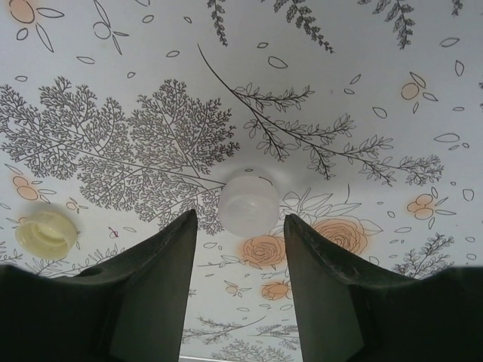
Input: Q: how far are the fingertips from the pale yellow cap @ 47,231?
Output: About 4.7 inches.
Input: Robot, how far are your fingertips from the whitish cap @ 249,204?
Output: About 0.4 inches.
